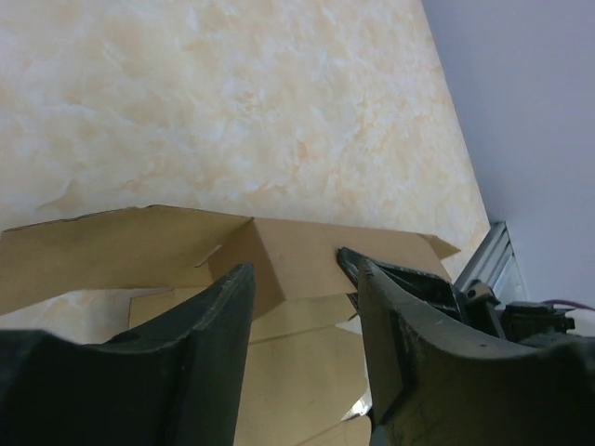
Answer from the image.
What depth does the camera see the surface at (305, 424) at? The surface at (305, 424) sits 0.283 metres from the camera.
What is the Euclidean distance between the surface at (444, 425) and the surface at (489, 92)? Going straight from the surface at (444, 425) to the surface at (489, 92) covers 0.751 metres.
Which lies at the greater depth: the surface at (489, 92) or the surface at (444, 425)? Between the surface at (489, 92) and the surface at (444, 425), the one lying at greater depth is the surface at (489, 92).
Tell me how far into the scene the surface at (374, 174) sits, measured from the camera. The surface at (374, 174) sits 0.449 metres from the camera.
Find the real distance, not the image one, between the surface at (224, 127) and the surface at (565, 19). The distance of the surface at (224, 127) from the surface at (565, 19) is about 0.604 metres.
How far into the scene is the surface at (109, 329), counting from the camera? The surface at (109, 329) sits 0.224 metres from the camera.
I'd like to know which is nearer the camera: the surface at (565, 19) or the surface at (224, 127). Between the surface at (224, 127) and the surface at (565, 19), the nearer to the camera turns out to be the surface at (224, 127).
